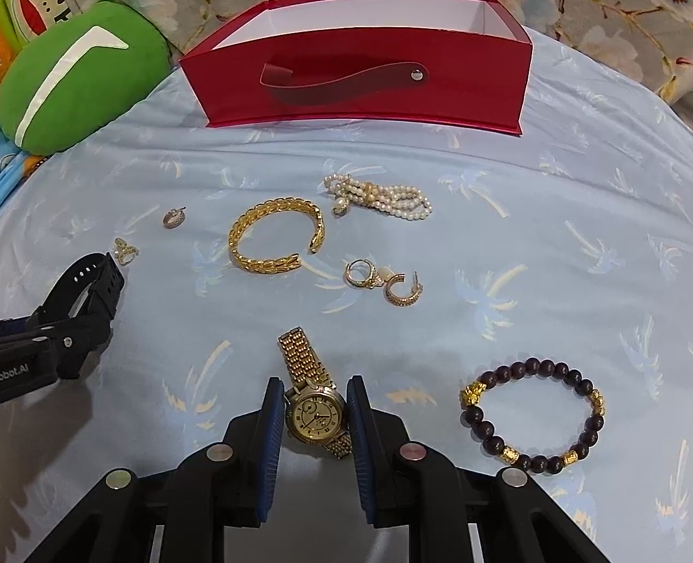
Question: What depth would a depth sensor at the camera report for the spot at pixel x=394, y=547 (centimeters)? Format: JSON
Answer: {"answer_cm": 9.8}

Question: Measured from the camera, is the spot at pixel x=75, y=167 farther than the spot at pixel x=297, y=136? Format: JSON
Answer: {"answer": true}

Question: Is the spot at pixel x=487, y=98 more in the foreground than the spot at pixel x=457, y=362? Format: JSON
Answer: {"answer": false}

